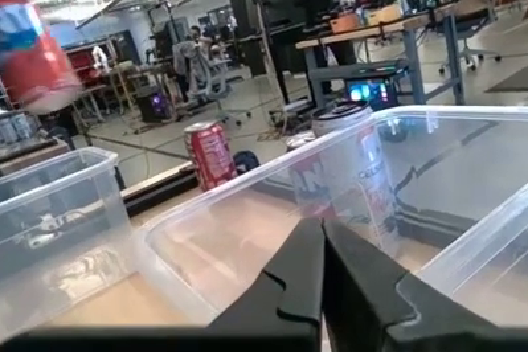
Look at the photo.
1. Suppose the gripper picks items starting from the bottom of the frame and working up. Which of the red can at (37, 74) or the paler can at (355, 167) does it pick second?
The red can
2. If you number the objects in this photo along a horizontal line so that the paler can at (355, 167) gets a larger number than the red can at (37, 74), do you start counting from the right or left?
Left
